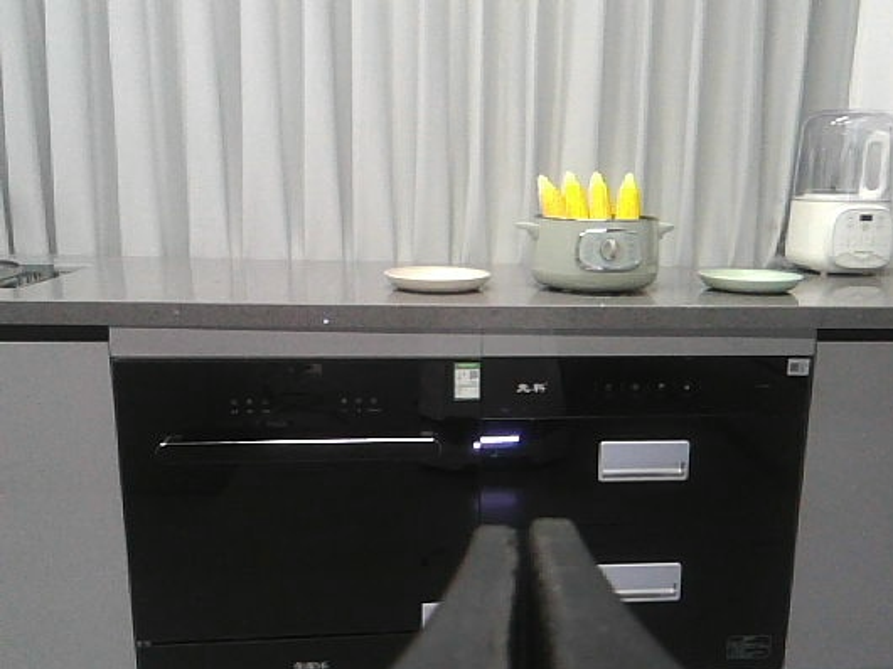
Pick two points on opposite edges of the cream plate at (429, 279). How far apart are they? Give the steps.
Real size ≈ 17.9 cm
Edge pixels: (388, 279), (487, 279)
Size in pixels = 487 − 388 = 99 px
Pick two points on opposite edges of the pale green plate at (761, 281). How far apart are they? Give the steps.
Real size ≈ 18.5 cm
Edge pixels: (701, 281), (802, 281)
Size in pixels = 802 − 701 = 101 px
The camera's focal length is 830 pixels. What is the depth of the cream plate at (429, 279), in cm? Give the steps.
Depth = focal length × real size / size in pixels = 830 × 17.9 / 99 = 150.1 cm
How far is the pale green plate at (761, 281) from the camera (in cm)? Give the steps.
Depth = focal length × real size / size in pixels = 830 × 18.5 / 101 = 152.0 cm
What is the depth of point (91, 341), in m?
1.311
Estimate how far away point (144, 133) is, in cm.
187.0
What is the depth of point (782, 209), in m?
2.043
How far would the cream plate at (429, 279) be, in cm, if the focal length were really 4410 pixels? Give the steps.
Depth = focal length × real size / size in pixels = 4410 × 17.9 / 99 = 797.4 cm
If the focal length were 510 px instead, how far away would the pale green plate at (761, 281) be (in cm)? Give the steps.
Depth = focal length × real size / size in pixels = 510 × 18.5 / 101 = 93.4 cm
